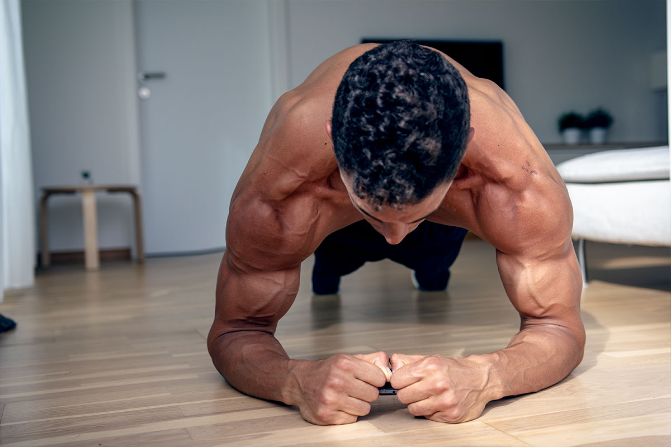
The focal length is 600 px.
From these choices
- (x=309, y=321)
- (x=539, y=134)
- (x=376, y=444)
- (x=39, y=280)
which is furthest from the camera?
(x=539, y=134)

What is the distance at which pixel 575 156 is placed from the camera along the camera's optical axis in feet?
16.7

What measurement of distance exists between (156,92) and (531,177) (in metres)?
3.73

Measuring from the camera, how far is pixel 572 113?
5051mm

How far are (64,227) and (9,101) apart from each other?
1.58 meters

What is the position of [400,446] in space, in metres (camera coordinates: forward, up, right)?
(0.71, -0.26, 0.08)

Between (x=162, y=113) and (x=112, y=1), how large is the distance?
79 cm

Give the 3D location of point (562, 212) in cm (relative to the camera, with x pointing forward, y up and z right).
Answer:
(93, 2, 35)

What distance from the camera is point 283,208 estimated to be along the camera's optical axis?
952mm

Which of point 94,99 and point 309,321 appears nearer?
point 309,321

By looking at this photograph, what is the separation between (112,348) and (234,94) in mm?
3275

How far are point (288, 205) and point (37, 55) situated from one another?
12.0 ft

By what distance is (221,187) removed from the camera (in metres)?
4.41

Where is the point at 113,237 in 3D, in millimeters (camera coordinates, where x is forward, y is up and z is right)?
(4133, -98, -1521)

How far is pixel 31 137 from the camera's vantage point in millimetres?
3930

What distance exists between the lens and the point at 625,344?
1214 millimetres

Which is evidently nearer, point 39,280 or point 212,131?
point 39,280

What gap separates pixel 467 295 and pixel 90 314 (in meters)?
1.18

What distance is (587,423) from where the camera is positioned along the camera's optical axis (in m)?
0.76

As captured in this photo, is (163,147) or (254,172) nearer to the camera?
(254,172)

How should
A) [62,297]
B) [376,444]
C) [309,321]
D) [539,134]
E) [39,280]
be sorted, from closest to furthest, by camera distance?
[376,444] < [309,321] < [62,297] < [39,280] < [539,134]

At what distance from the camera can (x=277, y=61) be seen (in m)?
4.39

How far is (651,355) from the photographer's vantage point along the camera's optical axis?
111cm
